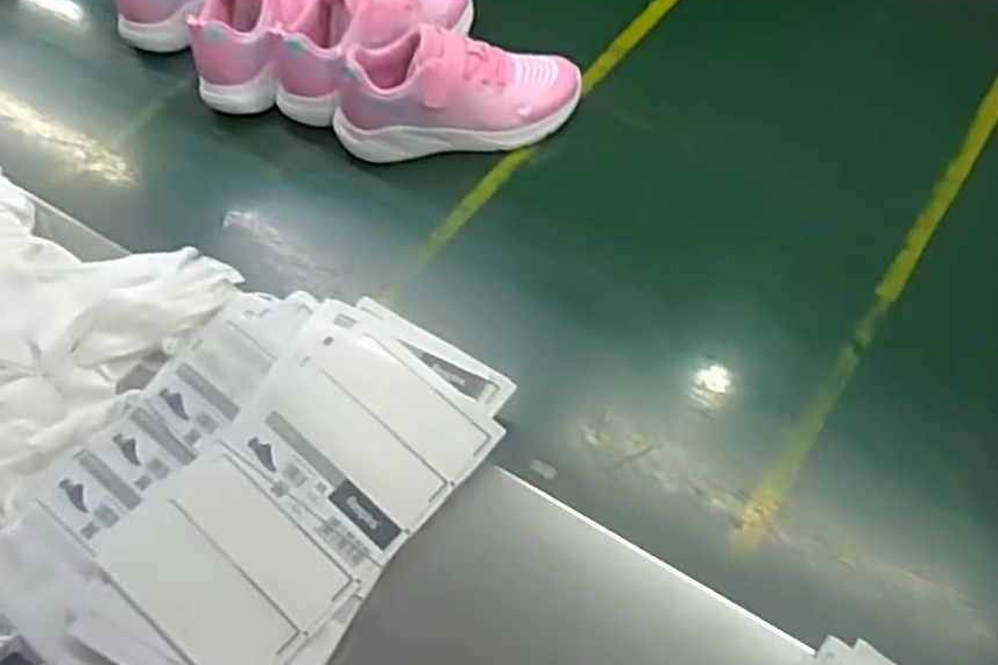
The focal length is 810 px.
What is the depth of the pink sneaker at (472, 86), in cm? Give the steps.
Edges: (335, 103), (582, 78)
Physical size across the view ≈ 22.9 cm
Size in the image = √((582 - 335)² + (103 - 78)²) = 248 px
Distance = focal length · physical size / size in the image = 810 · 22.9 / 248 = 74.8 cm
